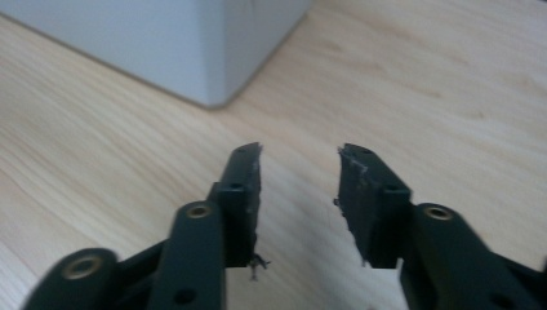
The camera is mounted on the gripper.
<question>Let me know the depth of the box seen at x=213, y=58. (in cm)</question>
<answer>15.0</answer>
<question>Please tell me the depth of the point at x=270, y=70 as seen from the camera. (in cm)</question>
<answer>20.8</answer>
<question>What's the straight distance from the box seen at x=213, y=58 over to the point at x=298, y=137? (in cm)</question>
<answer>6.8</answer>
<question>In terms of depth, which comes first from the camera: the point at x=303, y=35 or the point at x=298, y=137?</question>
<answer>point at x=298, y=137</answer>
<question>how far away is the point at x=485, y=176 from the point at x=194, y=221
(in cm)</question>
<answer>18.8</answer>
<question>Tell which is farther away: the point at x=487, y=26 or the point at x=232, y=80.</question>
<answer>point at x=487, y=26</answer>
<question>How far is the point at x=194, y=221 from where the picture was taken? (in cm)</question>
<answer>6.7</answer>
